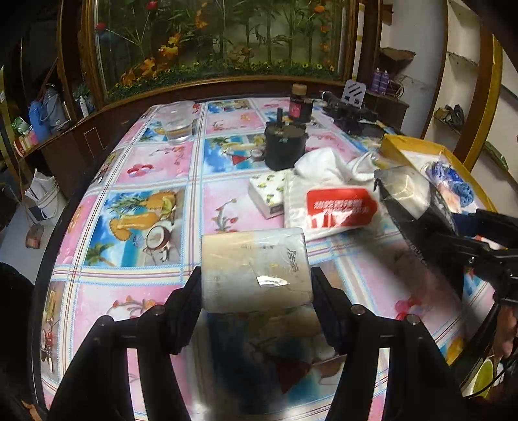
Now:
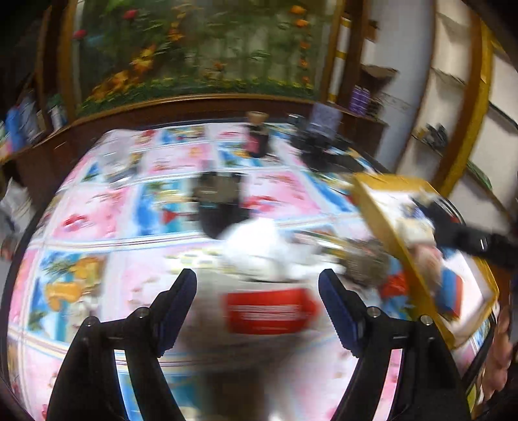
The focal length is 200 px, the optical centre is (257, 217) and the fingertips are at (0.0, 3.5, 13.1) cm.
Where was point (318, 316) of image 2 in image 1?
[377, 214]
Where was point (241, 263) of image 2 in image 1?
[317, 174]
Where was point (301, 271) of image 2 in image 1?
[362, 178]
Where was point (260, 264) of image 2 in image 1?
[330, 175]
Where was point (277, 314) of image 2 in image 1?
[349, 208]
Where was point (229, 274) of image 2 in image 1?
[309, 181]
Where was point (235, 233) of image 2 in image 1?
[309, 155]
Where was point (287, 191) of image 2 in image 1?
[331, 145]
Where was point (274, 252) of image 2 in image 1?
[340, 166]
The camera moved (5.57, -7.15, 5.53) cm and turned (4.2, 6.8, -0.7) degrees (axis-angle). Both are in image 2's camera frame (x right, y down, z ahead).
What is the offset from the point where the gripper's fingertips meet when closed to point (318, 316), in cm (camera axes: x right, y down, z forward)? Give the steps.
Same point in image 1: (377, 214)
Lens distortion: too large to triangulate
Depth by eye ≈ 14.9 cm
Right of the camera ≈ 5.1 cm
Down from the camera ≈ 8.3 cm
Offset = (right, down, depth) - fingertips = (5.1, 8.3, 14.9) - (0.0, 3.5, 13.1) = (5.1, 4.8, 1.8) cm
Would the fingertips close on that exact spot? no
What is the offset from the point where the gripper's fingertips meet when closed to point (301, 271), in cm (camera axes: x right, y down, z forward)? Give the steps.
Same point in image 1: (362, 178)
Lens distortion: too large to triangulate
Depth by eye ≈ 15.5 cm
Right of the camera ≈ 3.6 cm
Down from the camera ≈ 4.4 cm
Offset = (right, down, depth) - fingertips = (3.6, 4.4, 15.5) - (0.0, 3.5, 13.1) = (3.6, 0.9, 2.4) cm
Would the fingertips close on that exact spot? no
